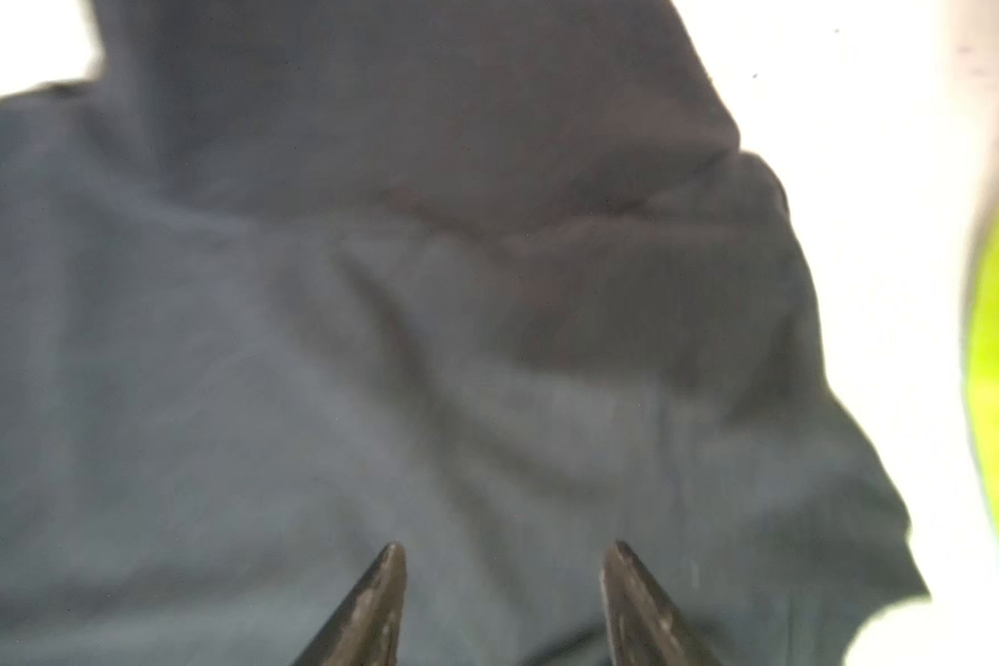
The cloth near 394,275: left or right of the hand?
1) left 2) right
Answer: 1
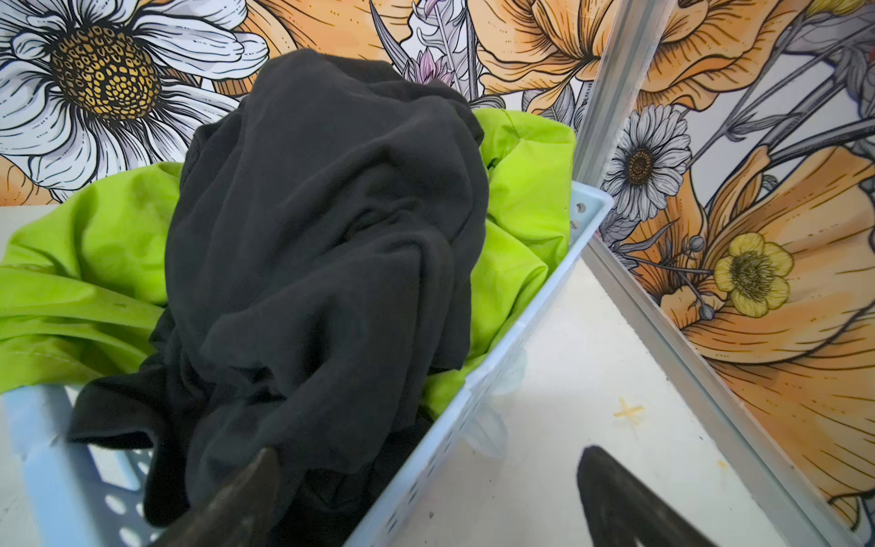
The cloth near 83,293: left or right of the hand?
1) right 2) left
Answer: 2
